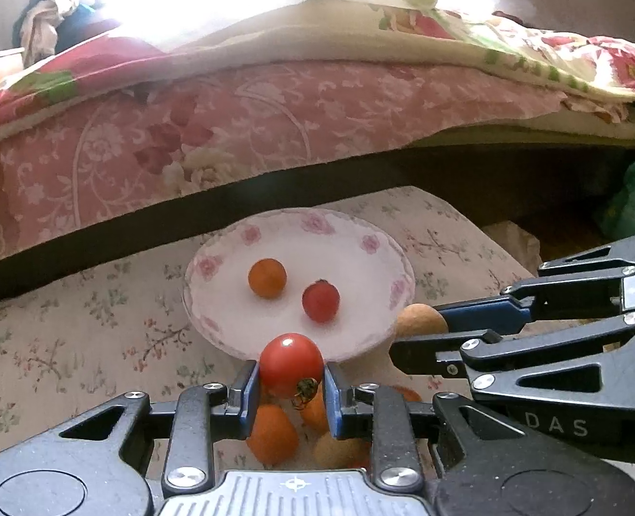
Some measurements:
1. What is the distance between the camera and point 42,153?
The camera is 27.0 centimetres from point 42,153.
2. depth from camera for point 172,45
The depth is 28.6 centimetres.
3. From point 484,188, how far is point 313,194?
Somewhere around 31.2 centimetres.
4. Which is nearer to the camera, would you say: point 570,137 or point 52,68?
Closer: point 52,68
5. What's the range from the camera to point 484,188?
54.4 centimetres.
